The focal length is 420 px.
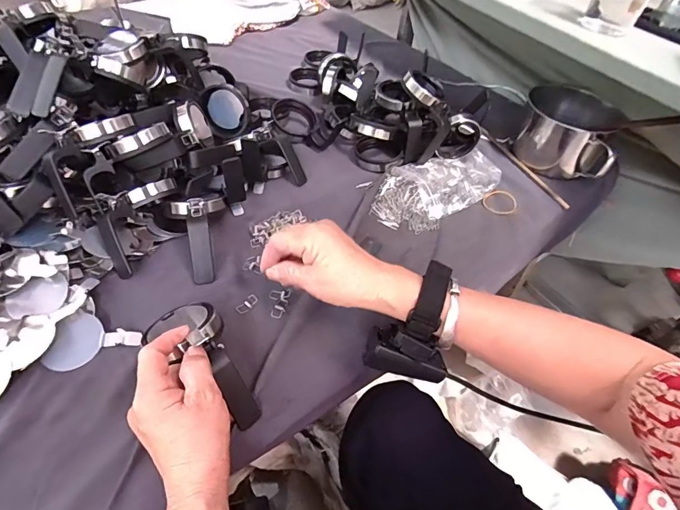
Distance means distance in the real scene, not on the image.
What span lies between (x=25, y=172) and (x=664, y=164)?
2.850ft

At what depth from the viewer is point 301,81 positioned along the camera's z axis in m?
0.737

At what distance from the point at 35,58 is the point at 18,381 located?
33.6 cm

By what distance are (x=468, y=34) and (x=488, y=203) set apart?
1.415 ft

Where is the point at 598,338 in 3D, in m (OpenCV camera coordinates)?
(0.199, 0.065, 0.322)

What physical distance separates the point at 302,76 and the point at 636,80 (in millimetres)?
509

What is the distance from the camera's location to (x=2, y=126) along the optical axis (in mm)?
439

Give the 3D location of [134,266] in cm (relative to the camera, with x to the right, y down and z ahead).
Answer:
(-22.9, 1.3, 46.6)

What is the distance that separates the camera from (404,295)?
34.8cm

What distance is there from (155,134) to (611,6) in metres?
0.590

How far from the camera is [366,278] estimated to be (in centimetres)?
35.2

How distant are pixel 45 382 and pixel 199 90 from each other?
40.3cm

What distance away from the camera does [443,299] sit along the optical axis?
352 mm

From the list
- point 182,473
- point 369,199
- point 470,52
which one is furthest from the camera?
point 470,52

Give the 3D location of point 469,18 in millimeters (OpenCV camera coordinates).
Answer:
(249, -454, 800)

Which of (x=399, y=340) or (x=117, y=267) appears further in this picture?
(x=117, y=267)

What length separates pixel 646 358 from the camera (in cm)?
30.6

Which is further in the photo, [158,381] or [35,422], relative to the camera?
[35,422]

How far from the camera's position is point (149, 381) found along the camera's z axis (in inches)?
12.24

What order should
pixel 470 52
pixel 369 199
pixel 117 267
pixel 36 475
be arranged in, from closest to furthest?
pixel 36 475, pixel 117 267, pixel 369 199, pixel 470 52

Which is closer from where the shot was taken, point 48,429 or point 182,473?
point 182,473

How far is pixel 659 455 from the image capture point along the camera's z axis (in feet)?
0.880

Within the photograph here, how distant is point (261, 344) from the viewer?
42.0 cm
